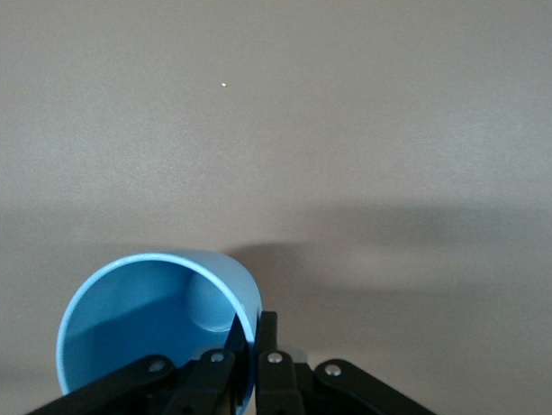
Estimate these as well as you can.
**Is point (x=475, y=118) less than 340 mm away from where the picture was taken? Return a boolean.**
True

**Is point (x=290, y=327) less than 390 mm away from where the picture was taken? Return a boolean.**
True

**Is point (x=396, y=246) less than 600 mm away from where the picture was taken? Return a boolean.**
True

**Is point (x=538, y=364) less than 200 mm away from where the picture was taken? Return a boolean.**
False

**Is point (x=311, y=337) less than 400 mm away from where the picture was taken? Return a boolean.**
True

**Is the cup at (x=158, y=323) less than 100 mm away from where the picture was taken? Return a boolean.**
False

